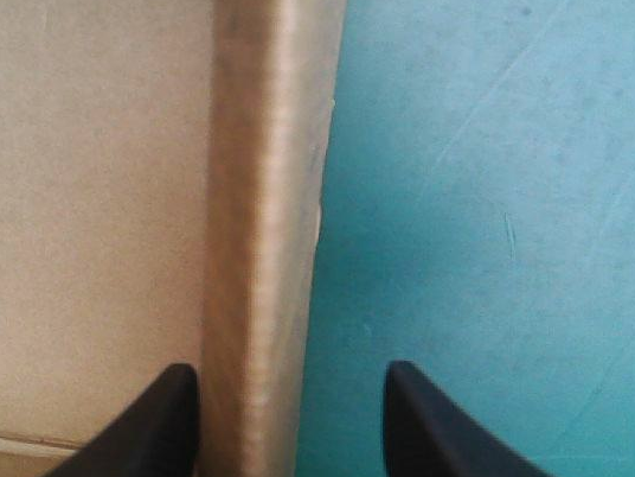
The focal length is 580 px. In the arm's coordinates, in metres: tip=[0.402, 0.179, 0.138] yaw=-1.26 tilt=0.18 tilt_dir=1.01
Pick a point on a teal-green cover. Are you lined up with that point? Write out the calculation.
Teal-green cover: pixel (489, 248)
Going straight down, the gripper lands at: (303, 323)
Error right in the image ≈ 0.049 m
Error up in the image ≈ 0.025 m
Image right, in the arm's axes = (cos(yaw), sin(yaw)) = (cos(-1.26), sin(-1.26)) = (0.306, -0.952)
Image up, in the arm's axes = (-sin(yaw), cos(yaw)) = (0.952, 0.306)
Move = error right × image right + error up × image up = 0.049 × (0.306, -0.952) + 0.025 × (0.952, 0.306) = (0.039, -0.039) m
Goal = tip + move = (0.402, 0.179) + (0.039, -0.039) = (0.441, 0.140) m
Length of the move = √(0.039² + (-0.039)²) = 0.055 m
Lined up (within 0.02 m)? 0.055 ≥ 0.02, so no
